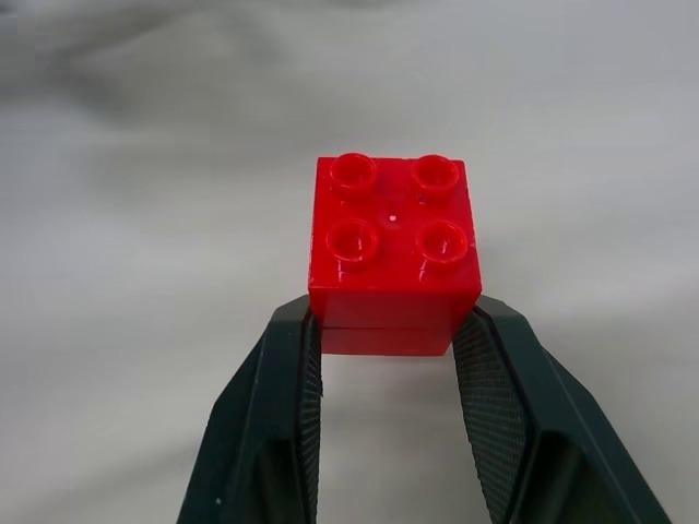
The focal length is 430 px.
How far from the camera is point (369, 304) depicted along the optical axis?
0.08 m

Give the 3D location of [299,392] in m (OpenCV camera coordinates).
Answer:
(-0.006, 0.019, 0.064)

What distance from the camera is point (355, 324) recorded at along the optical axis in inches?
3.54

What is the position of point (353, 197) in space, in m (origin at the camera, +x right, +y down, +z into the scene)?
(0.002, -0.012, 0.085)

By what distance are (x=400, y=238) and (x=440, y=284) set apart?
1.2cm

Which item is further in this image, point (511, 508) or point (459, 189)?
point (459, 189)

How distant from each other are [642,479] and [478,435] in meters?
0.03

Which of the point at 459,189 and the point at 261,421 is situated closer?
the point at 261,421

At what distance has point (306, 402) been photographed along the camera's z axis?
0.06 m

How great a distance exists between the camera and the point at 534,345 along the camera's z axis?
0.228 ft

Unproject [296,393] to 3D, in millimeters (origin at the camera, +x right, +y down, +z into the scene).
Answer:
(-7, 19, 63)

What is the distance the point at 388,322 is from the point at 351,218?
0.02 m

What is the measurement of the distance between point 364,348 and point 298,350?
0.106 ft

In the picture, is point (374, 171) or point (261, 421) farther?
point (374, 171)

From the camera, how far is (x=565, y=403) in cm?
6.1

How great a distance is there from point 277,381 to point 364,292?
22 mm

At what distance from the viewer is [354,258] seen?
0.08m

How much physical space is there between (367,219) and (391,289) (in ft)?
0.05

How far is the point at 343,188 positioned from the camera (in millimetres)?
84

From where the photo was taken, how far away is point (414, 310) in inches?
3.27

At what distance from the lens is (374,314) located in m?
0.09
